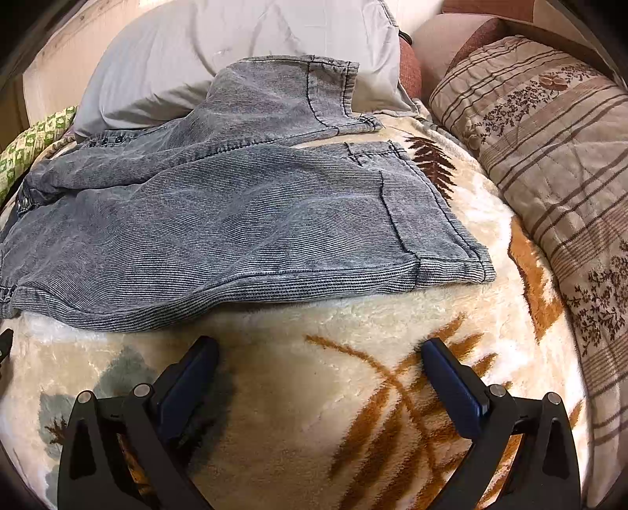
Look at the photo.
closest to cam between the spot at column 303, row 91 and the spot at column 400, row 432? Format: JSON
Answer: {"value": "spot at column 400, row 432"}
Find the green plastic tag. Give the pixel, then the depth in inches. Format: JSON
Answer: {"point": null, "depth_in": null}
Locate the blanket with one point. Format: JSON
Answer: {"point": [353, 412]}
